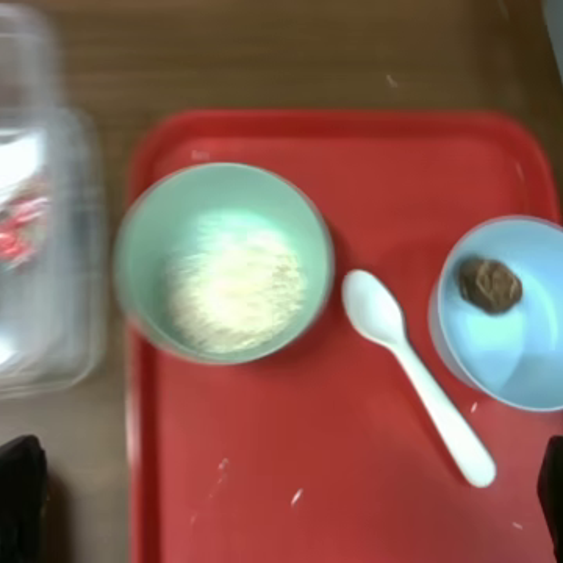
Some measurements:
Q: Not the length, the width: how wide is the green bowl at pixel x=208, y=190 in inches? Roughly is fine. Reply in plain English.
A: Probably around 5 inches.
